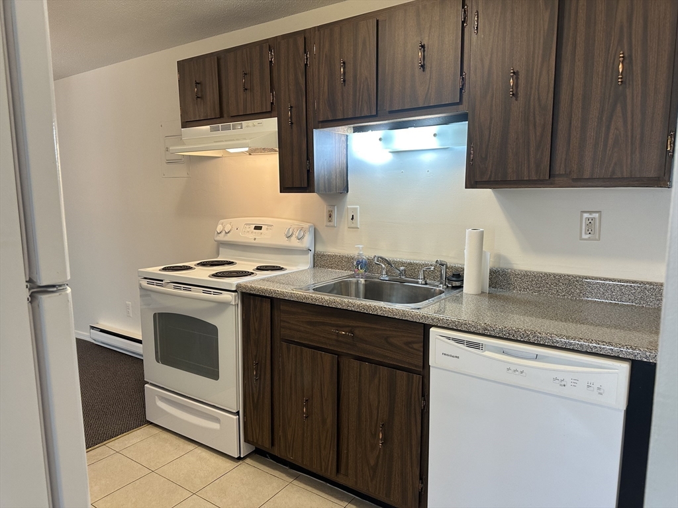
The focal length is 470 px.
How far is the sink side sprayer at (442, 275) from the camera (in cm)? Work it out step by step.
Endpoints: (438, 259), (444, 288)
Physical span ≈ 13.4 cm
Apparent span = √((444 − 438)² + (288 − 259)²) = 30 px
Depth = focal length × physical span / apparent span = 470 × 13.4 / 30 = 209.9 cm
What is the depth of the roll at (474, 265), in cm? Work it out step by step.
Endpoints: (475, 228), (472, 294)
Physical span ≈ 28.8 cm
Apparent span = √((475 − 472)² + (294 − 228)²) = 66 px
Depth = focal length × physical span / apparent span = 470 × 28.8 / 66 = 205.1 cm
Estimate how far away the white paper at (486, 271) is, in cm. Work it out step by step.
Endpoints: (486, 251), (484, 292)
Physical span ≈ 18.2 cm
Apparent span = √((486 − 484)² + (292 − 251)²) = 41 px
Depth = focal length × physical span / apparent span = 470 × 18.2 / 41 = 208.6 cm
